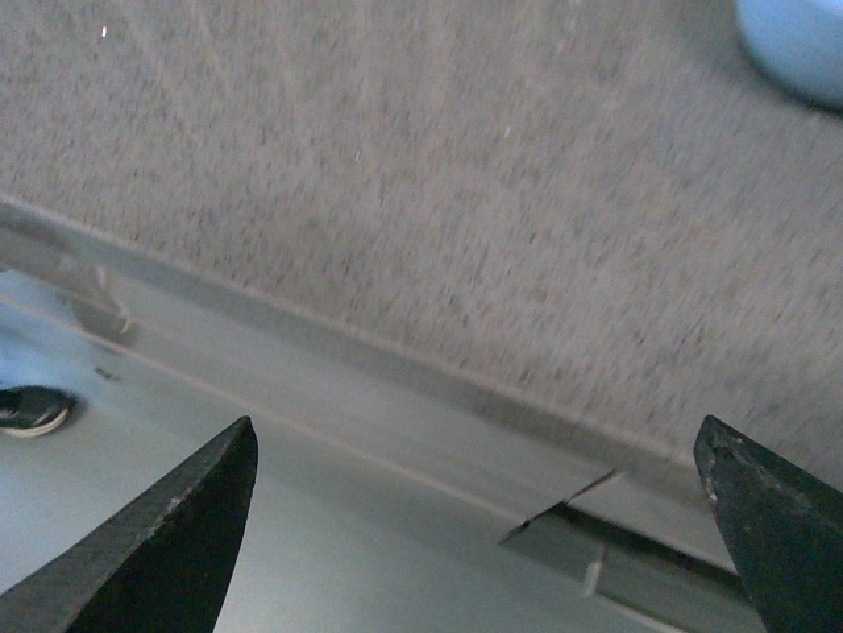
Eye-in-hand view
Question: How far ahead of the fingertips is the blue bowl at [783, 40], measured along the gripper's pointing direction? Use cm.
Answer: 18.2 cm

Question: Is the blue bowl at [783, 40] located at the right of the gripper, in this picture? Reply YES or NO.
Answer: YES

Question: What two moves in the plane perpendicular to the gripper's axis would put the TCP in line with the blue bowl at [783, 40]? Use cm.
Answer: right 15.0 cm / up 6.3 cm

